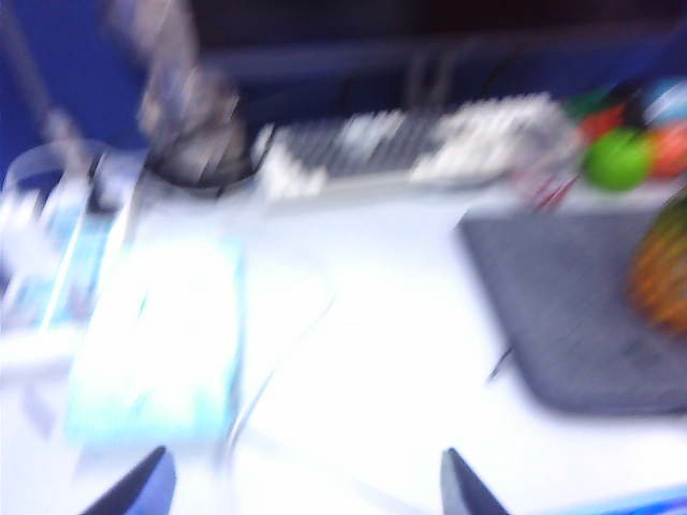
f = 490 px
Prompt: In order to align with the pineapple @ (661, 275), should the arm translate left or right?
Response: Right

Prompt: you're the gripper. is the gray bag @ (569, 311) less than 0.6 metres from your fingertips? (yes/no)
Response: Yes

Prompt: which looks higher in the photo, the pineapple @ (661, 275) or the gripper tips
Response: The pineapple @ (661, 275)

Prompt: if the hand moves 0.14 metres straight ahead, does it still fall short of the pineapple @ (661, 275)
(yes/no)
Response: Yes

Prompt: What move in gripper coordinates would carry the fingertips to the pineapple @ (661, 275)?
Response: Right: 0.276 metres, down: 0.140 metres and forward: 0.305 metres

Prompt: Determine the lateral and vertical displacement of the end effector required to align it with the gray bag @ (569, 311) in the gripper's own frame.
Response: Right: 0.205 metres and down: 0.180 metres

